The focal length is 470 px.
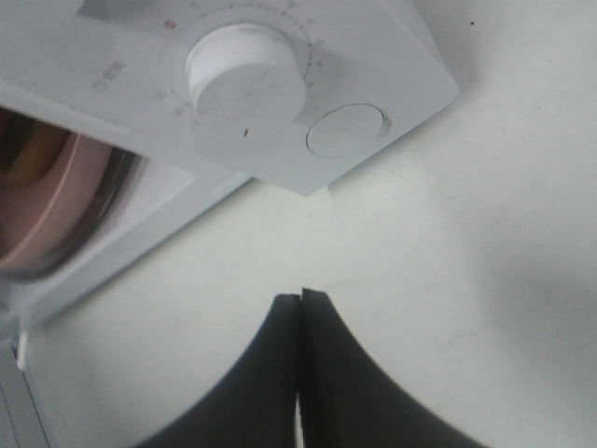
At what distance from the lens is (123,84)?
0.152 meters

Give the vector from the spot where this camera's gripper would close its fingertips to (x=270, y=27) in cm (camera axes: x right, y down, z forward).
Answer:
(-0.9, -8.7, 2.7)

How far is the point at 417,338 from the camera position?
21.1cm

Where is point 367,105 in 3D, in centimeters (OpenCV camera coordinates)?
(2.9, -4.2, 19.4)

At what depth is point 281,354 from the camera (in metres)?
0.086

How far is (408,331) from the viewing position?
0.215 metres

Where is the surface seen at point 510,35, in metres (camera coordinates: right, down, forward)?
(0.098, -0.079, 0.218)

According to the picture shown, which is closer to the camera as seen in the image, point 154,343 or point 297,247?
point 297,247

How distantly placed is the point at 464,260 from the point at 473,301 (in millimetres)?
18

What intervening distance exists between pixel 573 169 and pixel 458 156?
48 mm

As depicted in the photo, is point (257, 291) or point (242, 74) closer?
point (242, 74)

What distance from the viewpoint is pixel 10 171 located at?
34.7cm

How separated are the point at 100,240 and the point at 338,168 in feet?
0.553

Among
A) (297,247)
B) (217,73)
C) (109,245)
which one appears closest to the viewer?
(217,73)

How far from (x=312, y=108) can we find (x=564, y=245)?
113mm

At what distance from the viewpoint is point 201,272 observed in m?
0.313

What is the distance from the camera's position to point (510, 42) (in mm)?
217

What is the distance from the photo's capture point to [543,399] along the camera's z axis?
6.95 inches

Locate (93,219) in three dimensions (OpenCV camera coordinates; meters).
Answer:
(-0.133, 0.009, 0.304)

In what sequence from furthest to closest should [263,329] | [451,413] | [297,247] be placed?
1. [297,247]
2. [451,413]
3. [263,329]

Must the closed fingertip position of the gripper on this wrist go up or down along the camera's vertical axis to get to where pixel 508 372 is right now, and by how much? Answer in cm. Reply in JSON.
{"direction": "down", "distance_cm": 3.5}

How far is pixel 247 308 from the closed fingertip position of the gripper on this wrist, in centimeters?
16.5

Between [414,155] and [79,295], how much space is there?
26.3cm

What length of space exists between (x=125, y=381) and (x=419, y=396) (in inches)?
8.63

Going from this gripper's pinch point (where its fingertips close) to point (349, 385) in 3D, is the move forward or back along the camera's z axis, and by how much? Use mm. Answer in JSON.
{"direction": "back", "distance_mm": 45}

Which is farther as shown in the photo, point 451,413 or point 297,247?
point 297,247

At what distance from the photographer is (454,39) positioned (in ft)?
0.776
